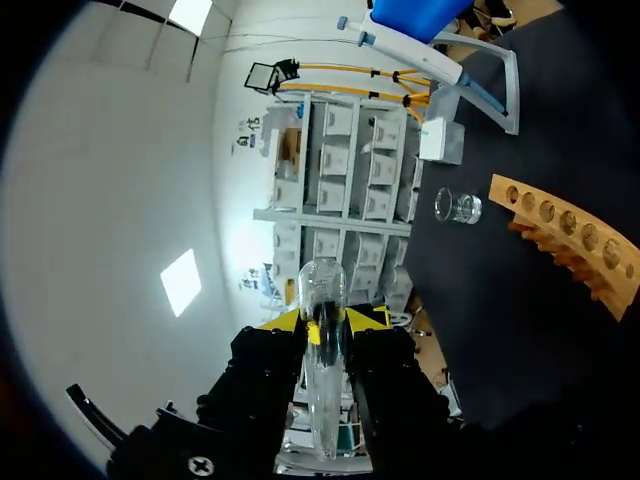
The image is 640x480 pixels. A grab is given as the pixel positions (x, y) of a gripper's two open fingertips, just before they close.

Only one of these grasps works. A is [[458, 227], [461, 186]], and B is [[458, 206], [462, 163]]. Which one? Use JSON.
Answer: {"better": "A", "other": "finger_hits_object"}

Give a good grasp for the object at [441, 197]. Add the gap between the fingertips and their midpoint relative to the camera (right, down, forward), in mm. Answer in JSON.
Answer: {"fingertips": [[451, 227], [457, 185]], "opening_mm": 85, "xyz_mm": [258, -54, 357]}

